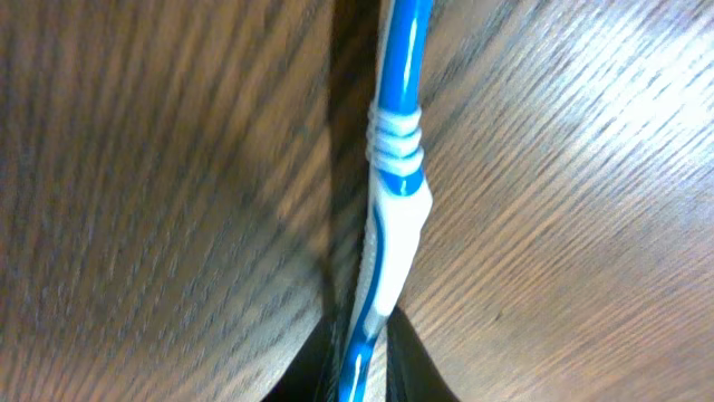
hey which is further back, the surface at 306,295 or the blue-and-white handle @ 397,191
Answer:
the surface at 306,295
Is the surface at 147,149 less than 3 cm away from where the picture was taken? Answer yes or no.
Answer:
no
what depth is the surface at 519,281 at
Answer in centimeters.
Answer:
around 8.9 cm
